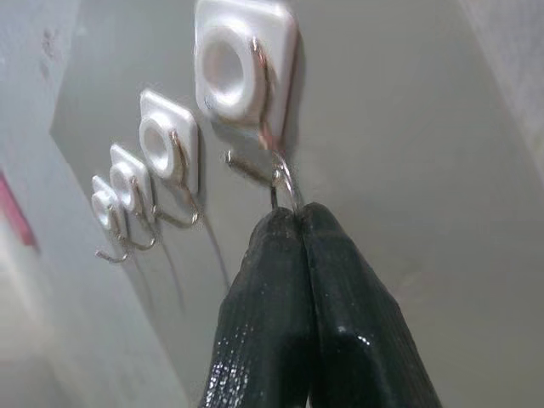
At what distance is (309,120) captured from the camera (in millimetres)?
109

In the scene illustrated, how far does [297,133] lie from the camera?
114 millimetres

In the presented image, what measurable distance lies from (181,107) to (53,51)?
0.545ft

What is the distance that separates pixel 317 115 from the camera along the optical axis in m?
0.107

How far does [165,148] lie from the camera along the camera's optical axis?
6.64 inches

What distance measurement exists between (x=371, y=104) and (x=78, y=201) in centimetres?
32.5

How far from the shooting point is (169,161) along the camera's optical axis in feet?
0.530

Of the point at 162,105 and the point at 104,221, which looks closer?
the point at 162,105

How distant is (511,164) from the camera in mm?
78

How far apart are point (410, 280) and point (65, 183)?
1.145 ft

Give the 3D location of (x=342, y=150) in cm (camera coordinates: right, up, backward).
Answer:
(2.1, 1.5, -10.5)

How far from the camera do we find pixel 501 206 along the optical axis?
8.2cm

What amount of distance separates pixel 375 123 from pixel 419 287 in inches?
2.02

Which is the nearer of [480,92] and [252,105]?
[480,92]

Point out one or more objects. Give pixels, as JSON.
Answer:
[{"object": "thin key ring", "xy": [286, 184]}]

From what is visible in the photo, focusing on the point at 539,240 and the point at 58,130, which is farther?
the point at 58,130

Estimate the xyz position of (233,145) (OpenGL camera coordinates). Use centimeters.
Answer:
(-1.6, 2.2, -14.0)

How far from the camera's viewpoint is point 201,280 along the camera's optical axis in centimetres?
20.6
